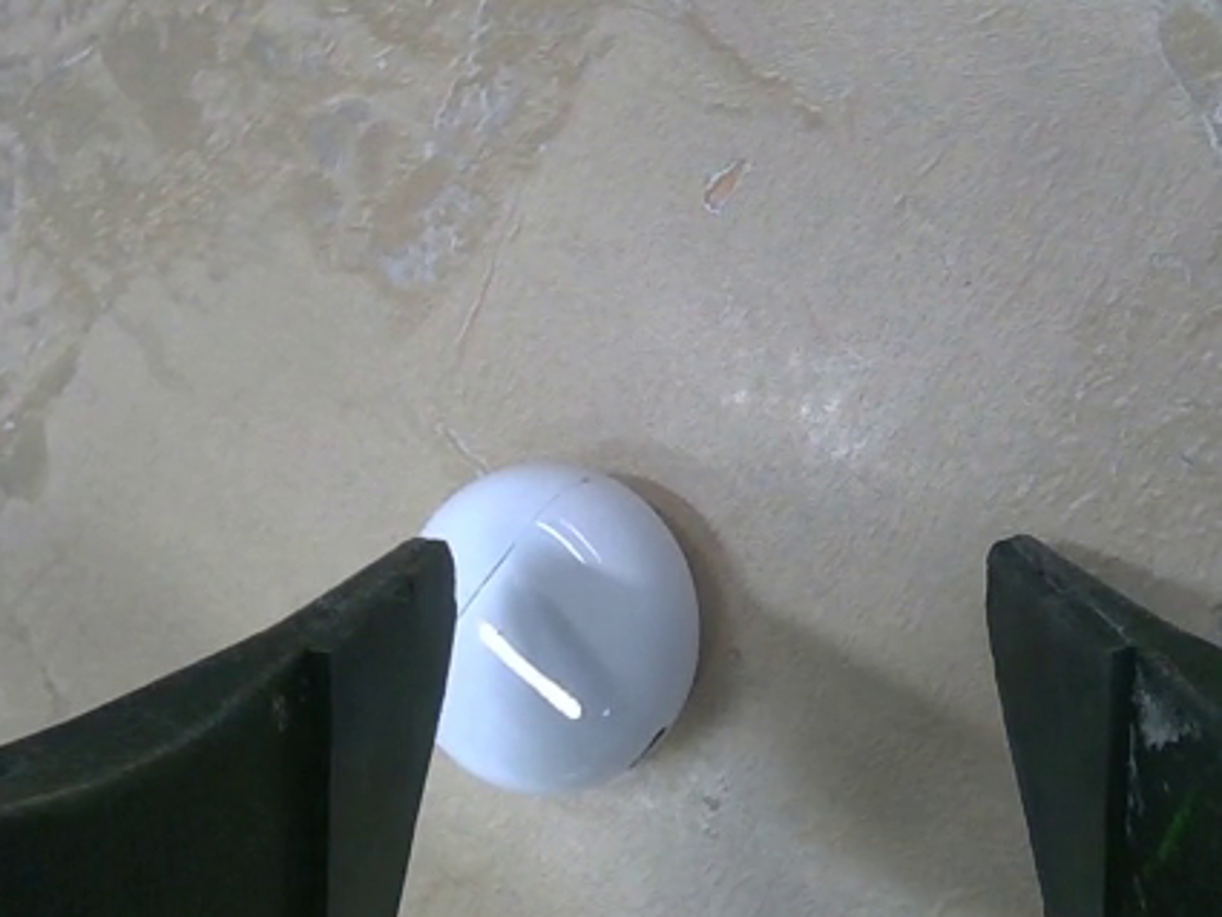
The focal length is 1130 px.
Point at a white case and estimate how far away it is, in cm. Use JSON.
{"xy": [562, 625], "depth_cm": 16.0}
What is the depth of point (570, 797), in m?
0.181
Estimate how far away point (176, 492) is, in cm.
22.5
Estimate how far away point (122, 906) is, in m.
0.069
